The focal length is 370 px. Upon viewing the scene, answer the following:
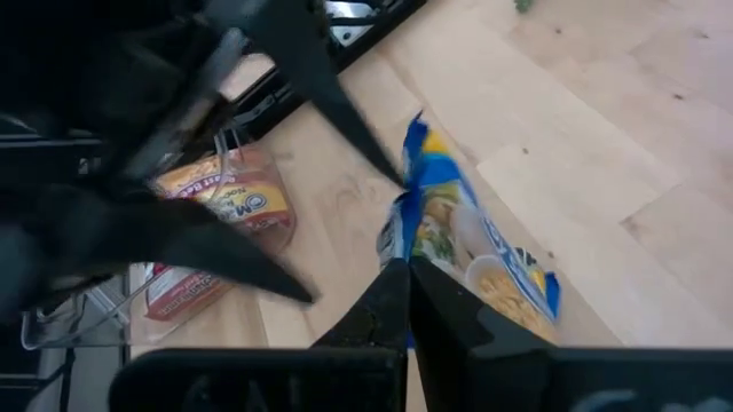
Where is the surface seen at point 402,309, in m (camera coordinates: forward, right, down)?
(0.071, 0.007, 0.019)

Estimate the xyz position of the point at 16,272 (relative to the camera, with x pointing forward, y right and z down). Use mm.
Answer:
(120, -115, 21)

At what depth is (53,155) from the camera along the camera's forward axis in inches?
14.45

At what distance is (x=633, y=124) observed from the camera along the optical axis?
0.25m

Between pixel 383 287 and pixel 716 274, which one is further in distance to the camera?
pixel 716 274

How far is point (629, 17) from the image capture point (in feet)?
0.93

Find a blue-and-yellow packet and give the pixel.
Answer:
(465, 247)

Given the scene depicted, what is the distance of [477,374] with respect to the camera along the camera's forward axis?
54 millimetres

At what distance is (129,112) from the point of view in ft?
0.40

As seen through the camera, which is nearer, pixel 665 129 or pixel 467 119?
pixel 665 129

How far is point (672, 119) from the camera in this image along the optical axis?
9.55 inches

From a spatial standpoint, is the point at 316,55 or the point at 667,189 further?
the point at 667,189

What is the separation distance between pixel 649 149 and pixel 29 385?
257.2 centimetres

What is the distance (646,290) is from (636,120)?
117 millimetres

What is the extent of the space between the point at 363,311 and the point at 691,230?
0.789ft

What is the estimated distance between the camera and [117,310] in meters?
0.44

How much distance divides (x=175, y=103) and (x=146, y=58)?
1.7cm

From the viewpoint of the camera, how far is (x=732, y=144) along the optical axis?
0.729 feet
